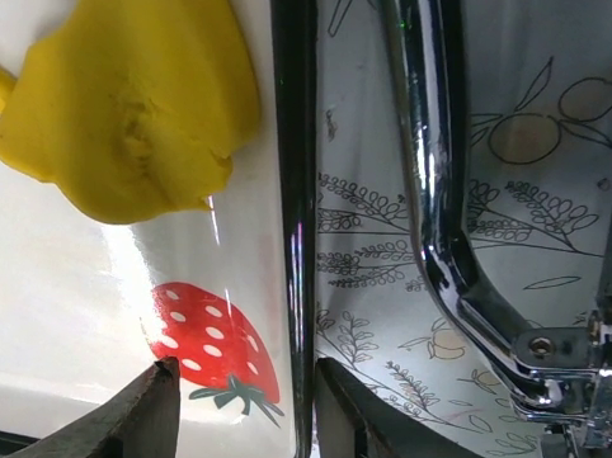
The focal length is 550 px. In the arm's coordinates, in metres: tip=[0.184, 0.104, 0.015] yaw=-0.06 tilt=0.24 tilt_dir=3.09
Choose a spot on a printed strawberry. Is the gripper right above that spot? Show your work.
Printed strawberry: pixel (208, 335)
Going straight down, the gripper lands at: (253, 341)
Error right in the image ~ -0.014 m
Error up in the image ~ -0.003 m
Image right, in the arm's axes = (cos(yaw), sin(yaw)) = (cos(-0.06), sin(-0.06)) = (0.998, -0.060)
Image up, in the arm's axes = (-sin(yaw), cos(yaw)) = (0.060, 0.998)
Move = error right * image right + error up * image up = -0.014 * (0.998, -0.060) + (-0.003) * (0.060, 0.998) = (-0.014, -0.002) m
New position = tip + move = (0.184, 0.104) + (-0.014, -0.002) = (0.170, 0.102) m
Length of the move = sqrt((-0.014)**2 + (-0.002)**2) = 0.014 m
Lined up (within 0.02 m)? 0.014 < 0.02, so yes
